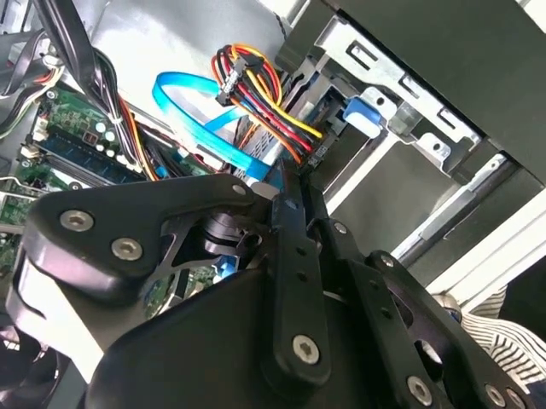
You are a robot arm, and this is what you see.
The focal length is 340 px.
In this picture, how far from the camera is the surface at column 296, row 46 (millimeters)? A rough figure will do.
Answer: 120 mm
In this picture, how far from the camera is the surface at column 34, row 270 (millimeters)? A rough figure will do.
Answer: 68 mm
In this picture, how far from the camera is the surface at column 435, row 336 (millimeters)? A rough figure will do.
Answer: 96 mm
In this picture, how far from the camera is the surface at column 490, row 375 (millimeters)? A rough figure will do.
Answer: 84 mm
